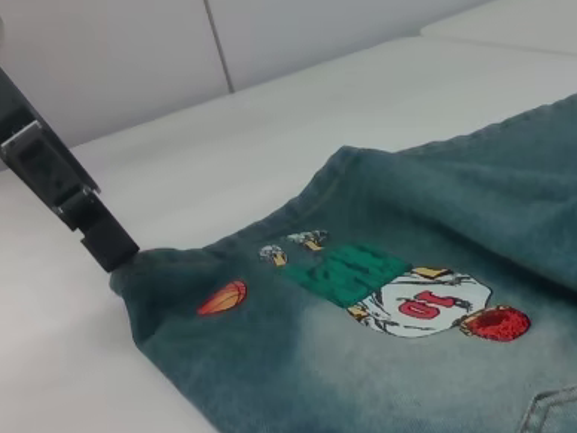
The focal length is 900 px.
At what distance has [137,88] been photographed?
33.95 inches

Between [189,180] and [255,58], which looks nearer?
[189,180]

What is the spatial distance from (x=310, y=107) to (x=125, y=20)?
20.3cm

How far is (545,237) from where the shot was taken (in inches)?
14.20

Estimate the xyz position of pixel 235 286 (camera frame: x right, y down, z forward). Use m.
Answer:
(-0.027, 0.036, 0.459)

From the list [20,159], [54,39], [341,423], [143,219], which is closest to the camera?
[341,423]

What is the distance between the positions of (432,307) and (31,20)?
0.55 meters

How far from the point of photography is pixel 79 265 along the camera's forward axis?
562mm

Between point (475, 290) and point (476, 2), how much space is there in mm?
639

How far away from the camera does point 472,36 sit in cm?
84.7

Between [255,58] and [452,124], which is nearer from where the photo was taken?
[452,124]

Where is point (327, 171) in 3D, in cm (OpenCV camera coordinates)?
(2.3, -2.6, 52.3)

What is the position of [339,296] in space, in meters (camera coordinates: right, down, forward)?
(0.024, 0.038, 0.419)

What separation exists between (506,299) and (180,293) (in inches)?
6.72

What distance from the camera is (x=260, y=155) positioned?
0.67m

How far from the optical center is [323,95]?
785 millimetres

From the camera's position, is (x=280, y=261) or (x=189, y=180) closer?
(x=280, y=261)

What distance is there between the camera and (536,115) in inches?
22.96

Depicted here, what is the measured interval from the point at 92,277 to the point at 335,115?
0.27m

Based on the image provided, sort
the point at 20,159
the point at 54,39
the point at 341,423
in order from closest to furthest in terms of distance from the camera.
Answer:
the point at 341,423, the point at 20,159, the point at 54,39

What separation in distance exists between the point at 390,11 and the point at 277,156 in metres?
0.34

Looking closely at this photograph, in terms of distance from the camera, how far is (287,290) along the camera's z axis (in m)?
0.44

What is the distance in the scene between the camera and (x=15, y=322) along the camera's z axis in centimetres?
50.6
